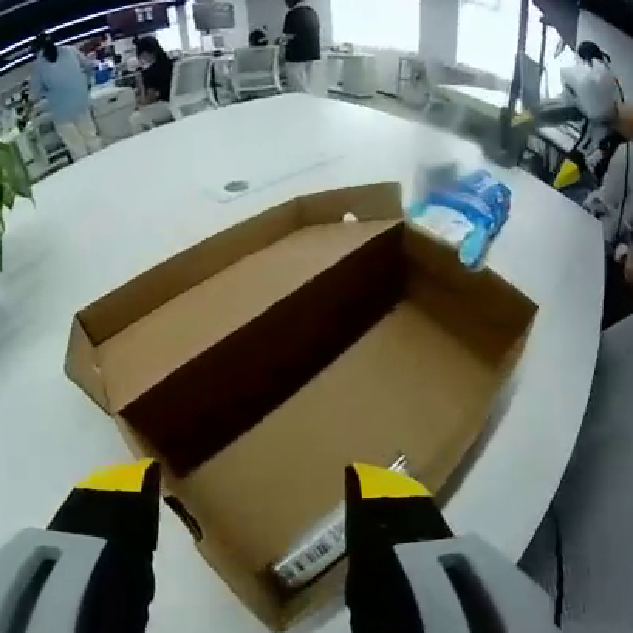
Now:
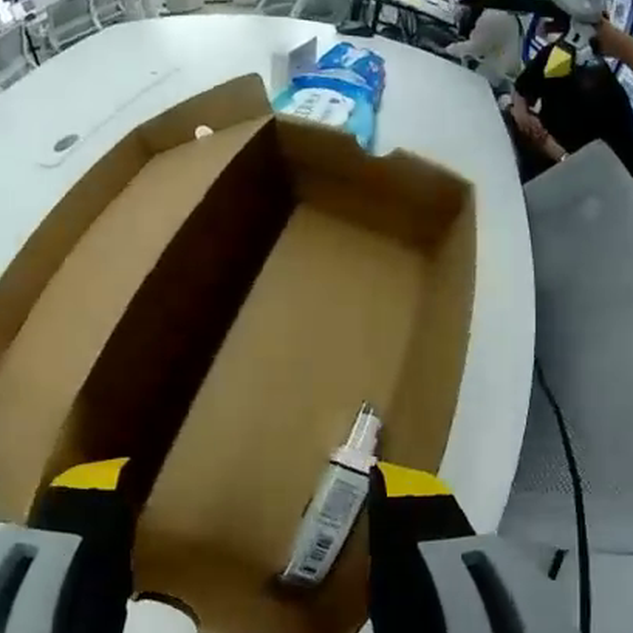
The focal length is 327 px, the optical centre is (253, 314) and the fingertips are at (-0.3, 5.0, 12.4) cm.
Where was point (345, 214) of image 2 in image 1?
[438, 316]
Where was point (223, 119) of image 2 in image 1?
[366, 213]
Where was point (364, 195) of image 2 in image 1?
[456, 303]
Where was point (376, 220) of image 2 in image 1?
[459, 327]
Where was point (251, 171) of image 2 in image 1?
[369, 260]
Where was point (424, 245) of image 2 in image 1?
[491, 356]
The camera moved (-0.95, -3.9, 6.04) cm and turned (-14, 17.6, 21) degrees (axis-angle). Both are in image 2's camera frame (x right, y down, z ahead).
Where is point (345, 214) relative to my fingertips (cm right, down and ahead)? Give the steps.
Same point in image 1: (438, 316)
Lens distortion: too large to triangulate
Depth ~ 26.3 cm
Right of the camera ~ 7.9 cm
Down from the camera ~ -8.6 cm
Offset = (right, down, depth) - fingertips = (7.9, -8.6, 26.3) - (-0.3, 5.0, 12.4) = (8.2, -13.6, 13.9) cm
Between the fingers? no
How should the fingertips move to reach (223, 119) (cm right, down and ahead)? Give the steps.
Same point in image 1: (366, 213)
Lens distortion: too large to triangulate
Depth ~ 23.2 cm
Right of the camera ~ -2.4 cm
Down from the camera ~ -15.9 cm
Offset = (right, down, depth) - fingertips = (-2.4, -15.9, 23.2) - (-0.3, 5.0, 12.4) = (-2.1, -20.9, 10.8) cm
Between the fingers? no
